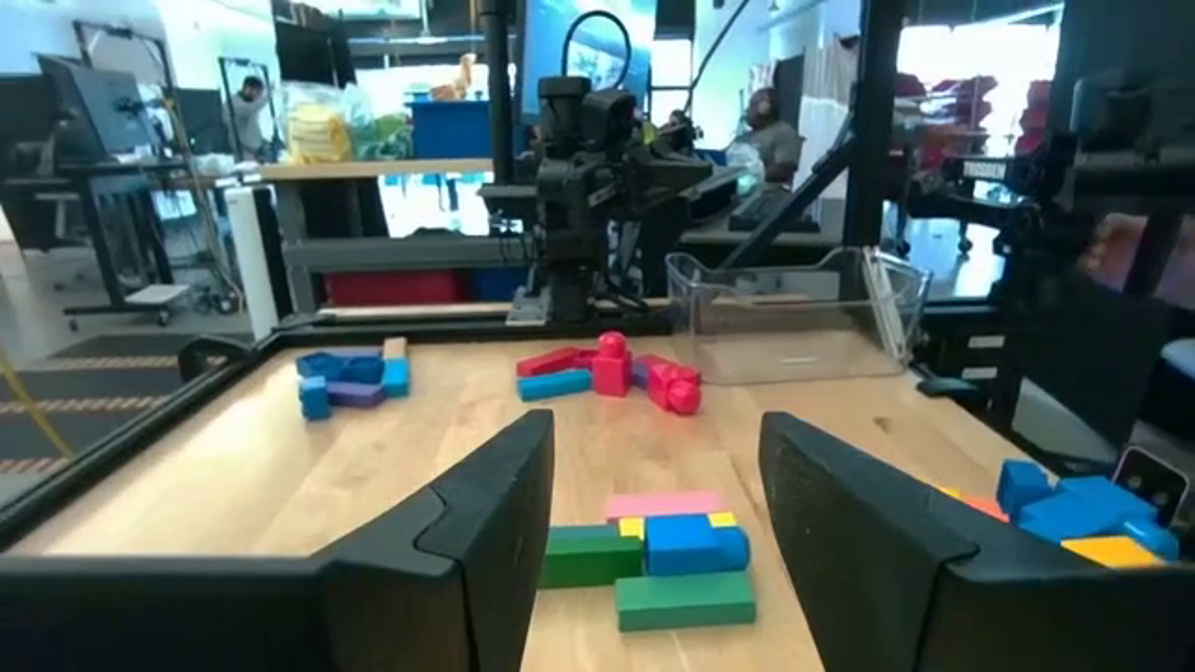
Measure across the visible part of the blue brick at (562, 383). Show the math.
Actual span ≈ 7.5 cm
Opposite edges: (518, 391), (591, 378)
Span in pixels = √((591 − 518)² + (391 − 378)²) = 74 px
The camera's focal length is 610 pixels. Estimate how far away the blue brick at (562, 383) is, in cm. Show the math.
Depth = focal length × actual span / span in pixels = 610 × 7.5 / 74 = 61.8 cm
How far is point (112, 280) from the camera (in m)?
3.43
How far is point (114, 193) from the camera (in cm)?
344.6
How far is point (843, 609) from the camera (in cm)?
7.7
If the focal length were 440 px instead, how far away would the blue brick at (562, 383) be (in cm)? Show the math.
Depth = focal length × actual span / span in pixels = 440 × 7.5 / 74 = 44.6 cm
